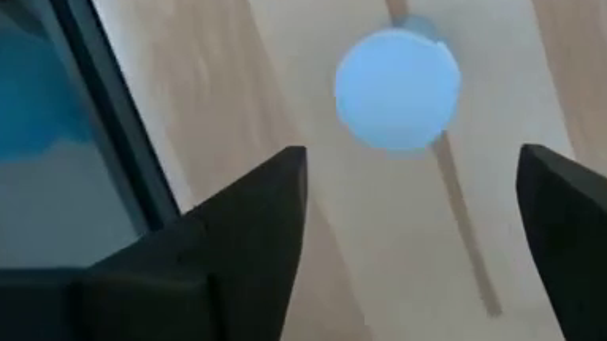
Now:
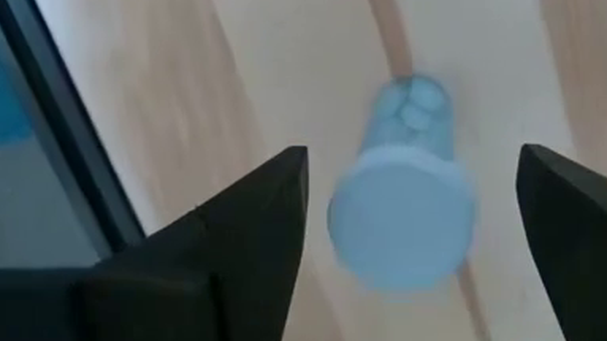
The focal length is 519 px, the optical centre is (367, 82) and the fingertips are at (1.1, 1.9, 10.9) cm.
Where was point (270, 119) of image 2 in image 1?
[283, 63]
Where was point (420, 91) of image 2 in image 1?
[416, 26]
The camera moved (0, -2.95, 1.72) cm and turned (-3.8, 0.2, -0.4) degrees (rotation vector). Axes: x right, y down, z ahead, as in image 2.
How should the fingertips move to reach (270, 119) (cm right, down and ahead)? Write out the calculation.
Match in image 1: (283, 63)
Lens distortion: small
Corrected for the turn = (283, 63) rotated by (3.8, -0.2, 0.4) degrees = (281, 28)
Parallax in y = 28 - 119 = -91 px
Pixels from centre = 28 - 82 = -54 px
Depth = (focal length * move down - pixels from centre * move ahead) / parallax = (519 * (-2.95) - (-54) * 1.72) / (-91) = (-1531.05 - (-92.88)) / (-91) = -1438.17 / (-91) = 15.8 cm
Right of the camera = (x - centre x) * depth / focal length = (270 - 367) * 15.8 / 519 = -3.0 cm
Down from the camera = (y - centre y) * depth / focal length = (119 - 82) * 15.8 / 519 = 1.1 cm
Offset = (right, down, depth) - fingertips = (-3.0, 1.1, 15.8) - (1.1, 1.9, 10.9) = (-4.1, -0.8, 4.9) cm
Between the fingers? no
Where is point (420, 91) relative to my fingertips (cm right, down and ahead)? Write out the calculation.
Match in image 1: (416, 26)
Lens distortion: small
Corrected for the turn = (416, 26) rotated by (3.8, -0.2, 0.4) degrees = (415, -9)
Parallax in y = -9 - 91 = -100 px
Pixels from centre = -9 - 82 = -91 px
Depth = (focal length * move down - pixels from centre * move ahead) / parallax = (519 * (-2.95) - (-91) * 1.72) / (-100) = (-1531.05 - (-156.52)) / (-100) = -1374.53 / (-100) = 13.7 cm
Right of the camera = (x - centre x) * depth / focal length = (420 - 367) * 13.7 / 519 = 1.4 cm
Down from the camera = (y - centre y) * depth / focal length = (91 - 82) * 13.7 / 519 = 0.2 cm
Offset = (right, down, depth) - fingertips = (1.4, 0.2, 13.7) - (1.1, 1.9, 10.9) = (0.3, -1.7, 2.8) cm
Between the fingers? no
